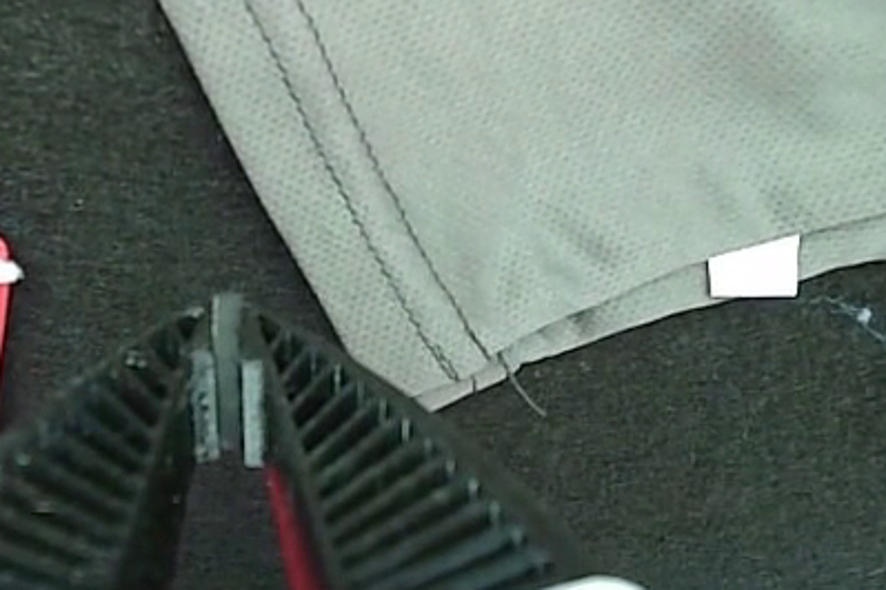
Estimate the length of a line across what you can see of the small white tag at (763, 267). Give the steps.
Physical size ~ 1.6 cm
Edges: (707, 267), (798, 267)
Apparent size = 798 - 707 = 91 px
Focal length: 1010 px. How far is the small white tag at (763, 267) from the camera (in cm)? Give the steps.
Depth = focal length * physical size / apparent size = 1010 * 1.6 / 91 = 17.8 cm
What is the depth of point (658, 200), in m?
0.166
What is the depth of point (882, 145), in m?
0.161
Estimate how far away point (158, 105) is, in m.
0.154
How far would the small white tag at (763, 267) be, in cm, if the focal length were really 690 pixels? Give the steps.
Depth = focal length * physical size / apparent size = 690 * 1.6 / 91 = 12.1 cm
